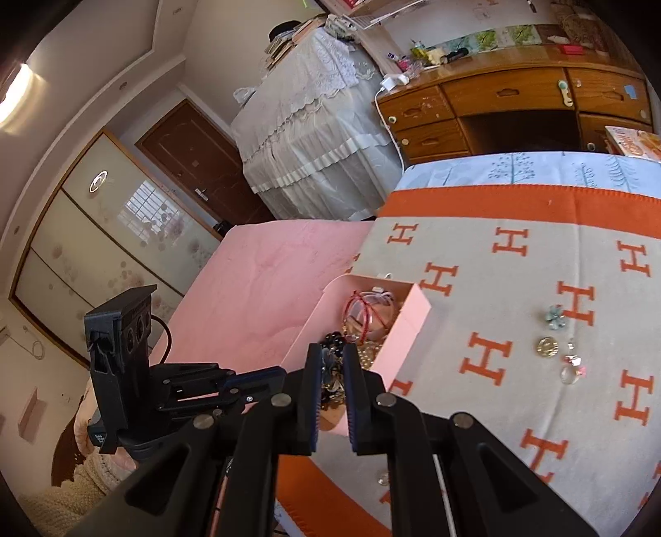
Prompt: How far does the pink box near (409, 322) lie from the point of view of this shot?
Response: ~25 cm

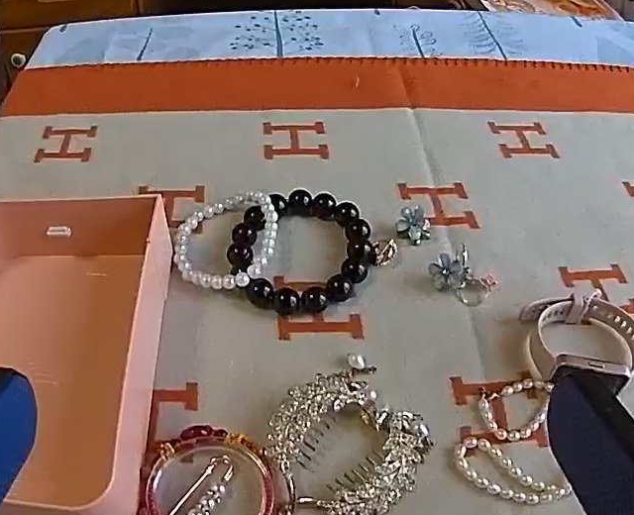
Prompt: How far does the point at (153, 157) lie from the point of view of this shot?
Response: ~42 cm

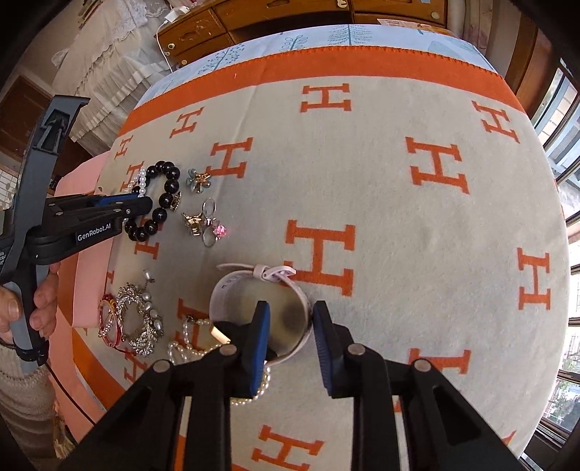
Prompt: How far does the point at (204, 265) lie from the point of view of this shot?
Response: ~16 cm

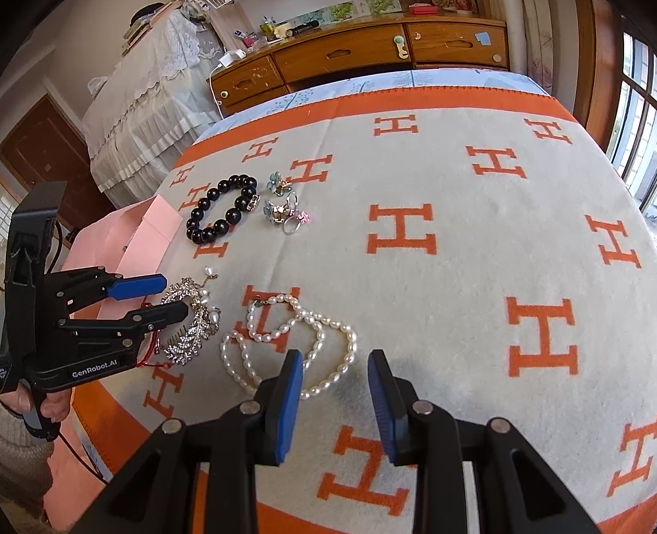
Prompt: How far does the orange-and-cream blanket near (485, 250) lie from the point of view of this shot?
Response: ~14 cm

